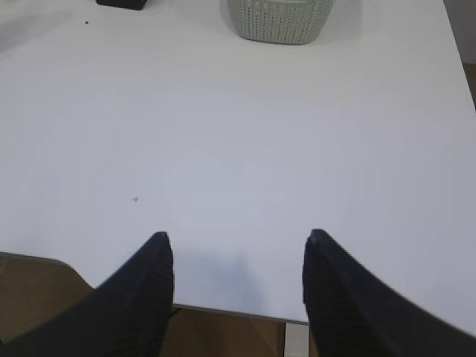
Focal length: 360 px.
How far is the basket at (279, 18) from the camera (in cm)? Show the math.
Real span: about 12.8 cm
Edges: (231, 22), (325, 22)
Span in pixels = 325 - 231 = 94 px
Depth = focal length * real span / span in pixels = 360 * 12.8 / 94 = 49.0 cm
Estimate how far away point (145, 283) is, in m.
0.09
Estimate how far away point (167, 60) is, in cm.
50.0
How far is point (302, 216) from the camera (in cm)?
37.8
